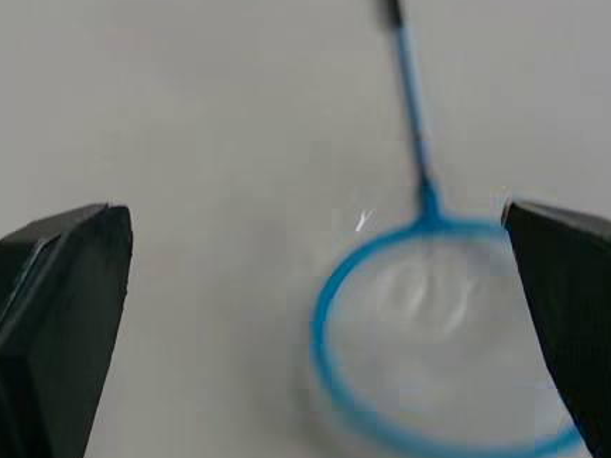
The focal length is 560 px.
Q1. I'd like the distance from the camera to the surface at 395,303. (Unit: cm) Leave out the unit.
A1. 14.6

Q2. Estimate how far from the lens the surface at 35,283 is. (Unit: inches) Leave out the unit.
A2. 2.5

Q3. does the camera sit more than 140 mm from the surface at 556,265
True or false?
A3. false

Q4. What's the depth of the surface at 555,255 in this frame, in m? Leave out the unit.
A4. 0.086

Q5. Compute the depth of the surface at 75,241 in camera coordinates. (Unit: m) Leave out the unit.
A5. 0.073

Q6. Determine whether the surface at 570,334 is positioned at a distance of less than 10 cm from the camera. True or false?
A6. true

